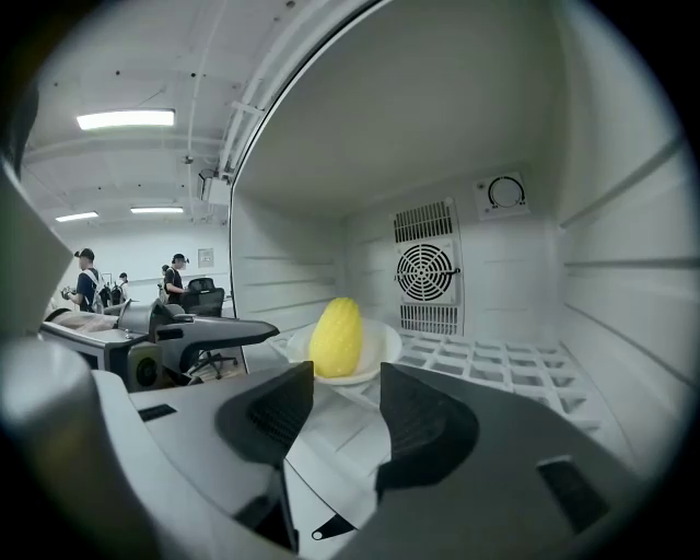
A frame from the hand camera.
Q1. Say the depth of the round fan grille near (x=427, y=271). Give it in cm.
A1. 21.2 centimeters

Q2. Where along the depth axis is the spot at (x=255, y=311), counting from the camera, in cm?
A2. 22.7 centimeters

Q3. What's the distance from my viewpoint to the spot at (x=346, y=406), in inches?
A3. 11.0 inches

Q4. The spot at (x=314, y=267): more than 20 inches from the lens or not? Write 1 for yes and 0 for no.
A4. 0

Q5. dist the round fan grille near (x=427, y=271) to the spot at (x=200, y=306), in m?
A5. 2.278 meters

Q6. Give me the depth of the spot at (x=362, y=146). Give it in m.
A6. 0.144 meters

